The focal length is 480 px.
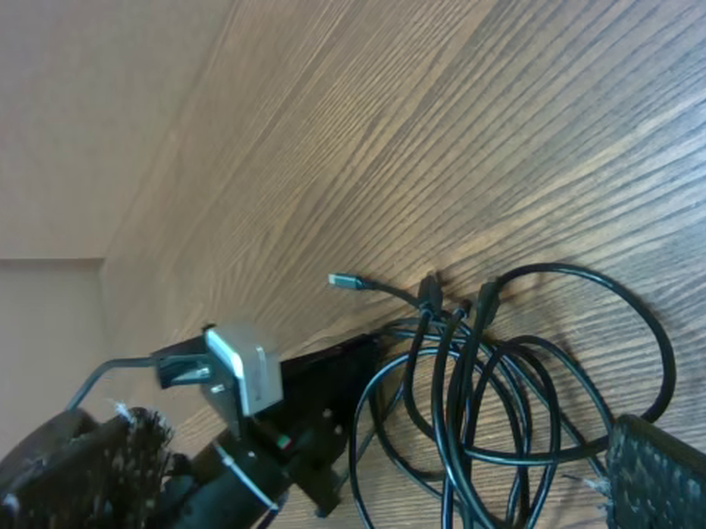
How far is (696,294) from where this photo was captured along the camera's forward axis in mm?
199

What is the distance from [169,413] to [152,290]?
190 millimetres

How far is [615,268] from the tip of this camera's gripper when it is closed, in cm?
18.2

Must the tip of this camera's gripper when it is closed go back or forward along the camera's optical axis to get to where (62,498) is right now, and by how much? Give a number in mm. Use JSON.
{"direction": "back", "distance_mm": 27}

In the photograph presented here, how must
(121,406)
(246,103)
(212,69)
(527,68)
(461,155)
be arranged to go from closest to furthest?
1. (527,68)
2. (461,155)
3. (246,103)
4. (212,69)
5. (121,406)

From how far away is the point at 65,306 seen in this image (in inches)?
37.66

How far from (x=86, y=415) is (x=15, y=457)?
0.04 meters

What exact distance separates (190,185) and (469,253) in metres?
0.46

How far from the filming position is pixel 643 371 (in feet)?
0.71

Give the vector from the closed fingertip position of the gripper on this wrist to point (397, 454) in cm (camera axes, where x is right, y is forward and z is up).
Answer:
(2.6, 25.5, -10.6)

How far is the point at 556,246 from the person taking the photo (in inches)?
9.81

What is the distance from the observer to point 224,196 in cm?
56.2

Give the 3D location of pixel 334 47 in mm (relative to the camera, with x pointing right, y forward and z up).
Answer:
(-14, 393, 179)

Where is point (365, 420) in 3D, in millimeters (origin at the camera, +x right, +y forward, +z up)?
(11, 380, -124)

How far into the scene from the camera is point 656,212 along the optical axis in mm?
210

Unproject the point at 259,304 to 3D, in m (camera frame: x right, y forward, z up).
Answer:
(-0.095, 0.505, -0.042)

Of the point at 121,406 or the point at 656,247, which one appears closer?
the point at 656,247

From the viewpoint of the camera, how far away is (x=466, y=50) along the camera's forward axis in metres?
0.29

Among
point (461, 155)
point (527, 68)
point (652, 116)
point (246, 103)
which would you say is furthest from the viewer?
point (246, 103)

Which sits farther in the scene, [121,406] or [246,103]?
[121,406]

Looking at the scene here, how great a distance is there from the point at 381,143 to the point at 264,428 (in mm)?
212

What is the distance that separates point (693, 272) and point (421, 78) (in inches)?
8.11

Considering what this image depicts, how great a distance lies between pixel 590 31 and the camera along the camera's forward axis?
230 millimetres

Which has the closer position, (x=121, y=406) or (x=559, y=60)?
(x=559, y=60)

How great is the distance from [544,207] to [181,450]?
63.3cm

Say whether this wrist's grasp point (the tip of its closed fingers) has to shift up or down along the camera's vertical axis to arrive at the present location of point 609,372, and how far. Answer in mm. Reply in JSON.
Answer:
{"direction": "down", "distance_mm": 20}

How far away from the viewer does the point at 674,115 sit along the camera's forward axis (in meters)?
0.20
